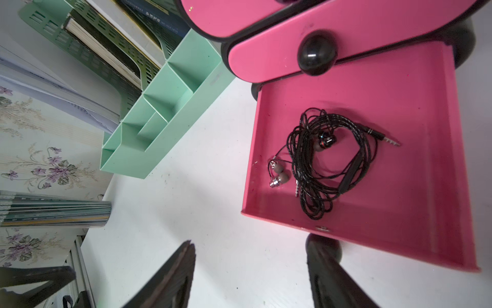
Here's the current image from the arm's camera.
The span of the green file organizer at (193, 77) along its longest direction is 32.8 cm.
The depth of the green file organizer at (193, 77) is 35.7 cm.
